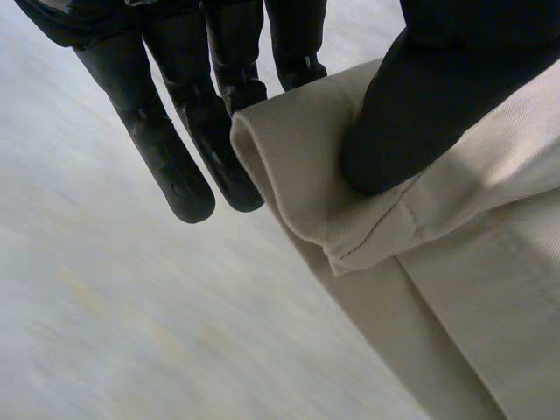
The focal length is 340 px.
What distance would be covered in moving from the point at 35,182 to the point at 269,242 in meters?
0.404

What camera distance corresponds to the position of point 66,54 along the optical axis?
64.2 centimetres

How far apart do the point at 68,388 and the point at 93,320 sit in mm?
94

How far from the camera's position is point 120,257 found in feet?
1.751

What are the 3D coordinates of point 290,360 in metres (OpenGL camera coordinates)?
(0.015, -0.214, -0.494)

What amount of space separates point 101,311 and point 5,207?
0.243 metres

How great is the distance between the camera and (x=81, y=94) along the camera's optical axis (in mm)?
618

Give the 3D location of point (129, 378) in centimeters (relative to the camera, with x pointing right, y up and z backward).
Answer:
(-21.4, -23.5, -48.3)

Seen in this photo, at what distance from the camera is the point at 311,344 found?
0.502m

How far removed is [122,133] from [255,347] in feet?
1.393

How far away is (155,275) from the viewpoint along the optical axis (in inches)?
20.74

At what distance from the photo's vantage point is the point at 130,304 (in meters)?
0.513

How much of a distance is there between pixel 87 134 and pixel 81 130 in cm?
1.4

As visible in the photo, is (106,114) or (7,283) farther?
(106,114)

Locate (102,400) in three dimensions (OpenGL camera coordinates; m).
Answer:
(-0.248, -0.261, -0.474)

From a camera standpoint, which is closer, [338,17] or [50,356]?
[50,356]

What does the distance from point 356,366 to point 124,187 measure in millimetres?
459

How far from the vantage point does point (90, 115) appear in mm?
607

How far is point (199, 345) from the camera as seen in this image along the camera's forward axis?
1.634 ft

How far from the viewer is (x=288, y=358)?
0.495 metres
